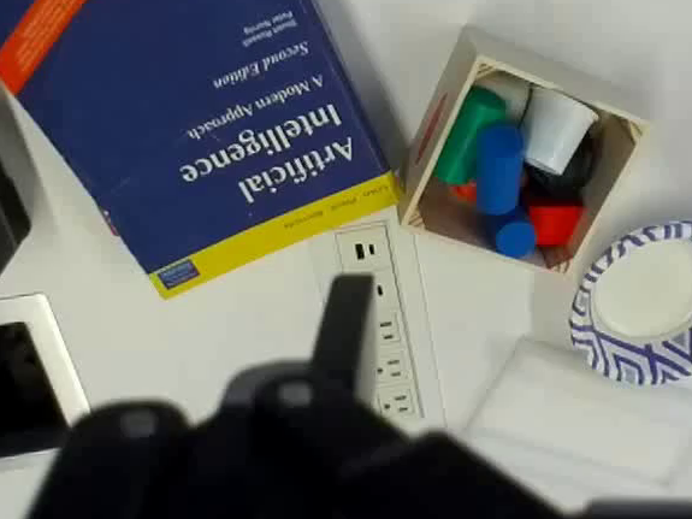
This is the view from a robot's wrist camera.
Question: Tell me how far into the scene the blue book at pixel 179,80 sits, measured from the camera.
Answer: 55.5 cm

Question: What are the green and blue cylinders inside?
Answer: A small wooden box

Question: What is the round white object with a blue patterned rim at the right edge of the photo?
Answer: It is a plate with a patterned rim.

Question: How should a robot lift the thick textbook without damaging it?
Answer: Keep it closed and grip it firmly across the spine so that the cover and pages don't flop open.

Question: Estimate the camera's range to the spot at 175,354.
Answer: 72.9 cm

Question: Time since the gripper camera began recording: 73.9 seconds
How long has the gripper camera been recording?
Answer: It has been recording for 73.9 seconds.

